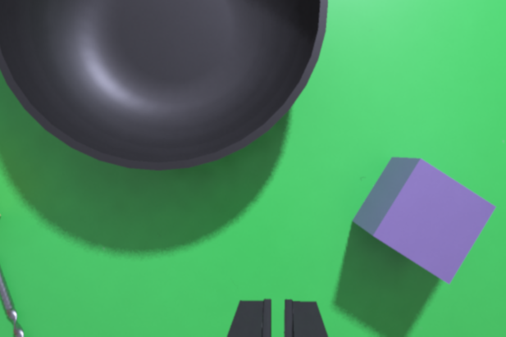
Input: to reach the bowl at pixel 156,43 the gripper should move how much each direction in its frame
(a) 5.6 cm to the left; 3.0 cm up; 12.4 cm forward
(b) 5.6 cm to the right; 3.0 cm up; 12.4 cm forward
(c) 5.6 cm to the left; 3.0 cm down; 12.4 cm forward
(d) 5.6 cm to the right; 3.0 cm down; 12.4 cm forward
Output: a
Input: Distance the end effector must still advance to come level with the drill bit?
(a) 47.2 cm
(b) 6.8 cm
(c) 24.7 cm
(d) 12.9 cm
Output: b
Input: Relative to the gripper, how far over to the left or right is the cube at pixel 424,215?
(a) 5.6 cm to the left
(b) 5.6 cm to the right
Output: b
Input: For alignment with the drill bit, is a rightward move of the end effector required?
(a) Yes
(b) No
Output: b
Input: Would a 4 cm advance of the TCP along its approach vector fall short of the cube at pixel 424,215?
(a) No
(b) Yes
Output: b
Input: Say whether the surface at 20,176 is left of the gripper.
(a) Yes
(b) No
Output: a
